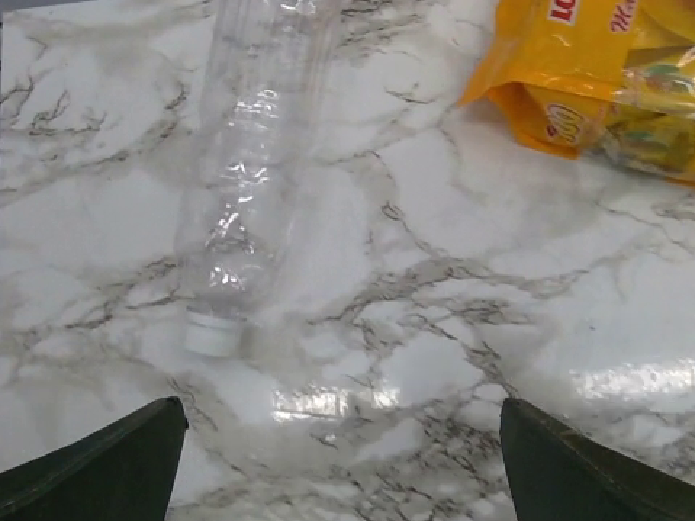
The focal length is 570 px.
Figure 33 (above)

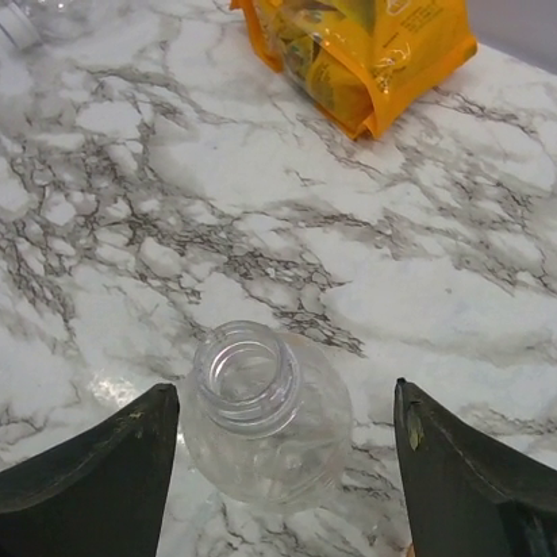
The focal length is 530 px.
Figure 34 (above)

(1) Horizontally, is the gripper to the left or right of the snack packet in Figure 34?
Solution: Left.
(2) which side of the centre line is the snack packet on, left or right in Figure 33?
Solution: Right.
